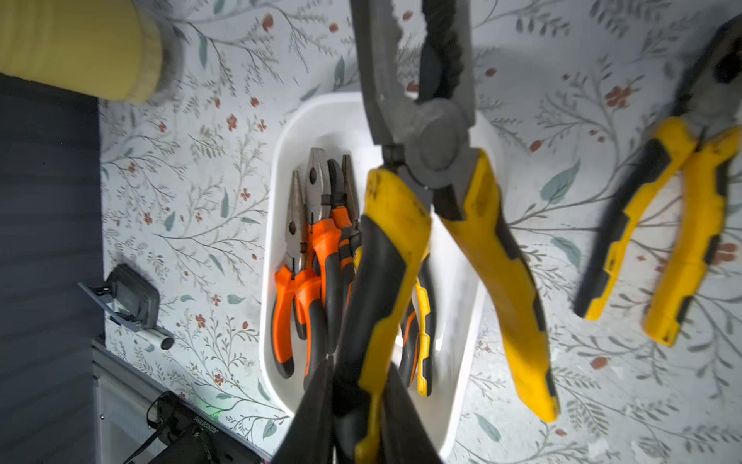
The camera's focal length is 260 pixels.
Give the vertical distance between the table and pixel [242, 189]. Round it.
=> 0in
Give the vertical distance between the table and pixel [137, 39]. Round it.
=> 2in
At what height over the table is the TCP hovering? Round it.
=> 6in
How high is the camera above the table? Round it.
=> 9in
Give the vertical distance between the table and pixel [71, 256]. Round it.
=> 1in
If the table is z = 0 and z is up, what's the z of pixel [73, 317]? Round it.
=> 1in
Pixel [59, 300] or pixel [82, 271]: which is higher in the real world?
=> pixel [59, 300]
